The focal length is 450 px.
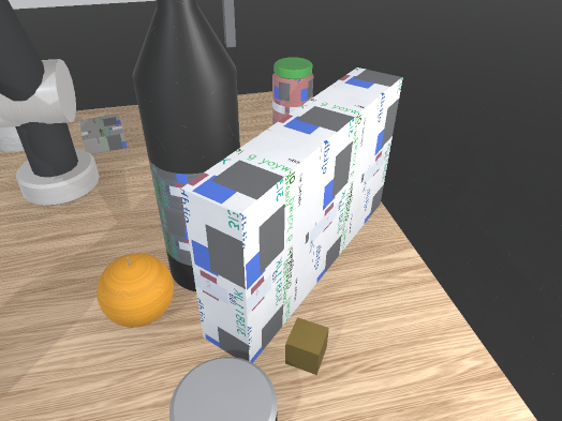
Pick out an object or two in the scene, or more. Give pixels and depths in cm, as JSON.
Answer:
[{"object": "jar", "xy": [291, 86], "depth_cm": 68.0}, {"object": "box", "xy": [286, 209], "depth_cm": 36.4}, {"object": "block", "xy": [306, 345], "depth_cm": 40.1}]

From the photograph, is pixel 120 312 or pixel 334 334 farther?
pixel 334 334

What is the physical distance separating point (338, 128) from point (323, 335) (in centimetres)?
18.9

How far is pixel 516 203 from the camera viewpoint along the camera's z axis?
69.31 inches

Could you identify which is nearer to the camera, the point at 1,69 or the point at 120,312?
the point at 120,312

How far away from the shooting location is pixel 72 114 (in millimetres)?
578

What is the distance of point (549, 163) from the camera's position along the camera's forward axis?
6.531ft

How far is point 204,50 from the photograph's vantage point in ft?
1.132

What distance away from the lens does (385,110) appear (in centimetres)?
49.1

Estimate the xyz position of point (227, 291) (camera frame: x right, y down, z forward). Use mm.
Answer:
(-44, 67, 368)

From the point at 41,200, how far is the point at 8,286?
14.5cm

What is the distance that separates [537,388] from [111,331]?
1127 millimetres

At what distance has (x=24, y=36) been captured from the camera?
0.469 metres

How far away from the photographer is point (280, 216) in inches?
14.11

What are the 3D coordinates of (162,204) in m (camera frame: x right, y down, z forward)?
(-0.114, -0.006, 0.427)

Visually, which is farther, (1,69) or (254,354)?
(1,69)

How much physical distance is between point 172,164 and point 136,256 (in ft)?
0.358

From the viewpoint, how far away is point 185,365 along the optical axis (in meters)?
0.417
